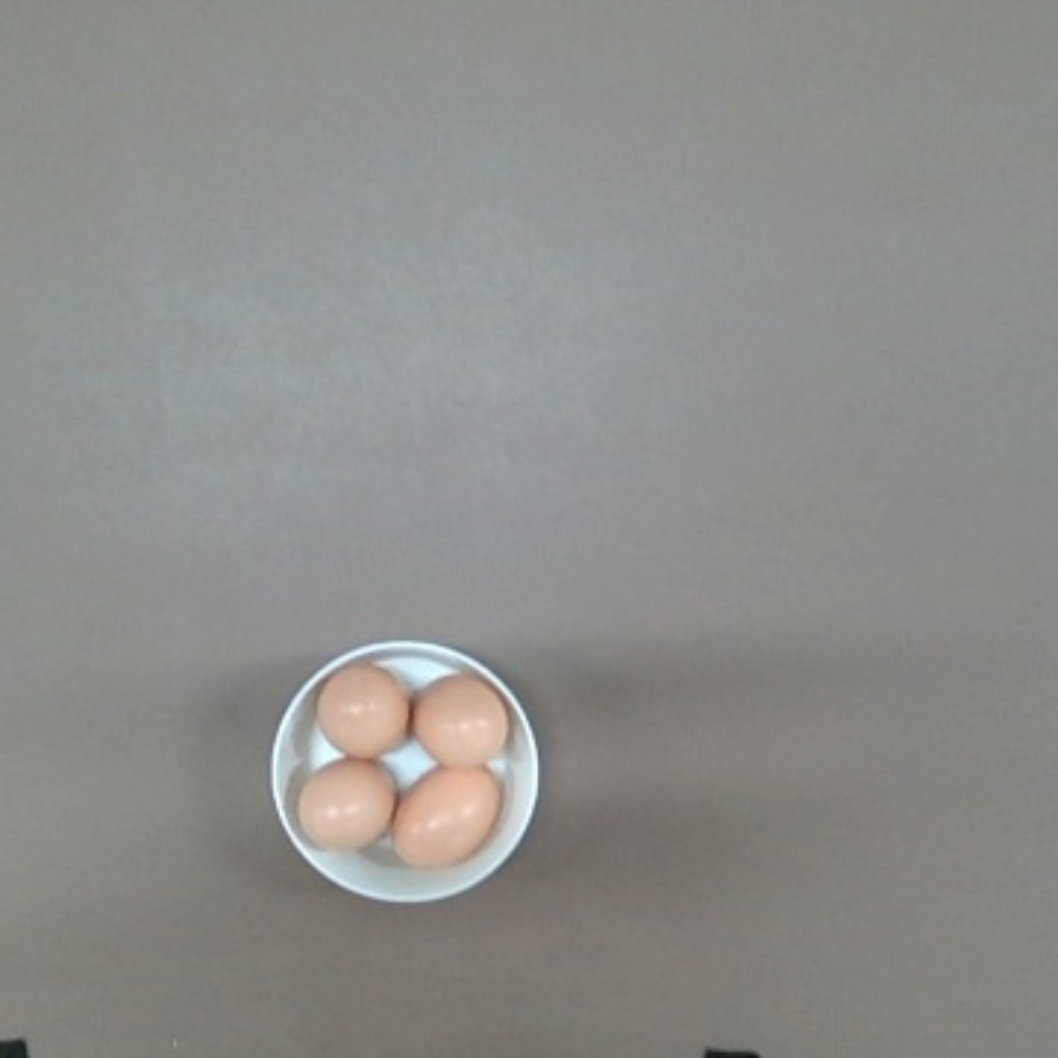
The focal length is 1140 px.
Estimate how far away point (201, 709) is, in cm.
54.9
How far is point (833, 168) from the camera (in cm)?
51.7
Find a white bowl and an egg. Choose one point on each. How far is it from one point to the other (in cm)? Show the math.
White bowl: pixel (368, 874), depth: about 52.5 cm
Egg: pixel (448, 815), depth: about 50.6 cm
Offset in the image plane: about 4.7 cm
Depth offset = 52.5 - 50.6 = 1.9 cm
Straight-line distance = sqrt(offset in the image plane^2 + depth offset^2) = sqrt(4.7^2 + 1.9^2) = 5.1 cm
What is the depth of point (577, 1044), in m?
0.573
